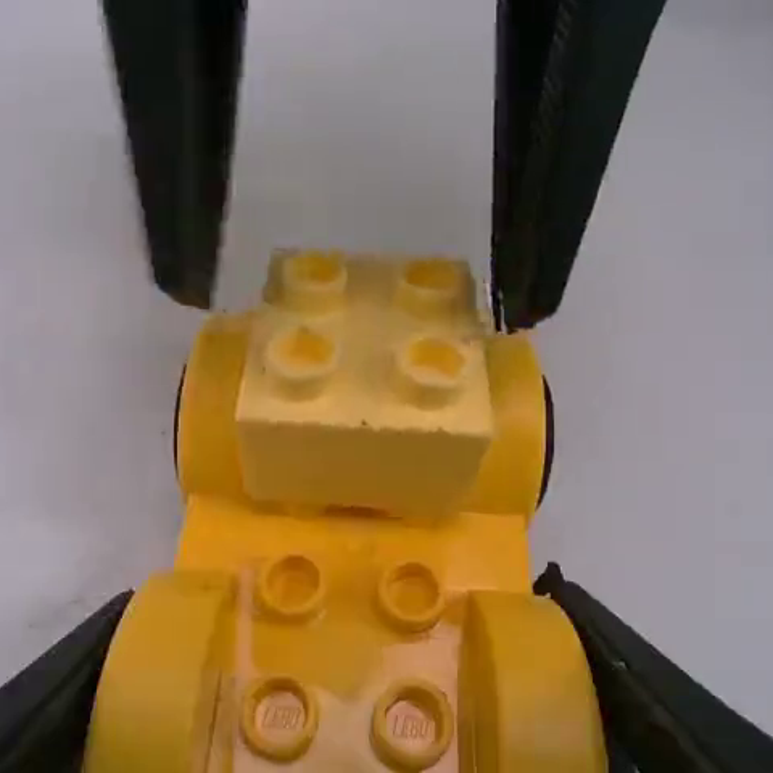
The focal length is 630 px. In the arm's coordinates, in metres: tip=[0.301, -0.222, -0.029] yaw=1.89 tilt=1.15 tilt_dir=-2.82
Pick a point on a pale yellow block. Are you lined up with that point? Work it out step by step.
Pale yellow block: pixel (371, 459)
Where the gripper would land if lowered vertically: (345, 620)
Gap right in the image ≈ 0.004 m
Gap up in the image ≈ 0.011 m
Image right, in the arm's axes = (cos(yaw), sin(yaw)) = (cos(1.89), sin(1.89)) = (-0.314, 0.949)
Image up, in the arm's axes = (-sin(yaw), cos(yaw)) = (-0.949, -0.314)
Move = gap right * image right + gap up * image up = 0.004 * (-0.314, 0.949) + 0.011 * (-0.949, -0.314) = (-0.012, 0.000) m
Goal = tip + move = (0.301, -0.222) + (-0.012, 0.000) = (0.289, -0.222) m
Length of the move = sqrt((-0.012)^2 + 0.000^2) = 0.012 m
Lined up (within 0.02 m)? 0.012 < 0.02, so yes
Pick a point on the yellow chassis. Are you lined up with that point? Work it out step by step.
Yellow chassis: pixel (353, 546)
Where the gripper would land if lowered vertically: (345, 620)
Gap right in the image ≈ 0.001 m
Gap up in the image ≈ 0.007 m
Image right, in the arm's axes = (cos(yaw), sin(yaw)) = (cos(1.89), sin(1.89)) = (-0.314, 0.949)
Image up, in the arm's axes = (-sin(yaw), cos(yaw)) = (-0.949, -0.314)
Move = gap right * image right + gap up * image up = 0.001 * (-0.314, 0.949) + 0.007 * (-0.949, -0.314) = (-0.007, -0.001) m
Goal = tip + move = (0.301, -0.222) + (-0.007, -0.001) = (0.294, -0.223) m
Length of the move = sqrt((-0.007)^2 + (-0.001)^2) = 0.007 m
Lined up (within 0.02 m)? 0.007 < 0.02, so yes
